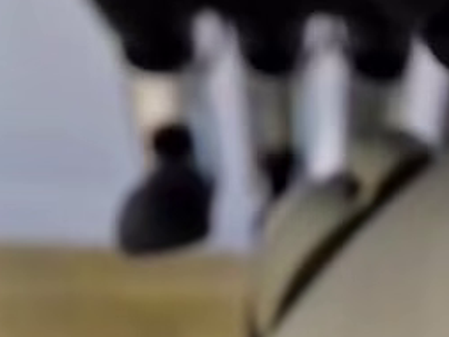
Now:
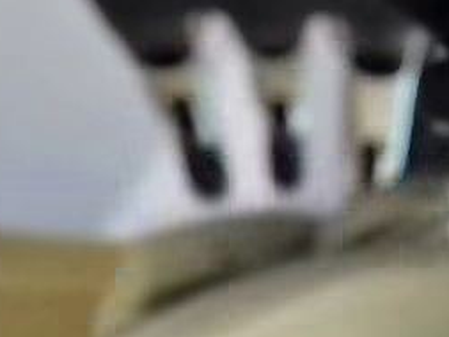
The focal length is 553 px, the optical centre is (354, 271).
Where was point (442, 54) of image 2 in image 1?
on the gripper
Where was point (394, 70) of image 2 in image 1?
on the gripper
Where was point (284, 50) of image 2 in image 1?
on the gripper
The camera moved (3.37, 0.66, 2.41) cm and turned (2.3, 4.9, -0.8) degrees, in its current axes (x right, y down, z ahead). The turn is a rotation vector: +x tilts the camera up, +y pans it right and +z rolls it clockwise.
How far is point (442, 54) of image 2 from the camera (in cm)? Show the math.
Match in image 1: it moves with the camera, so can't triangulate
Estimated depth ≈ 7.8 cm
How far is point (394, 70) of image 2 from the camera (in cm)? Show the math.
Match in image 1: it moves with the camera, so can't triangulate
Estimated depth ≈ 13.7 cm
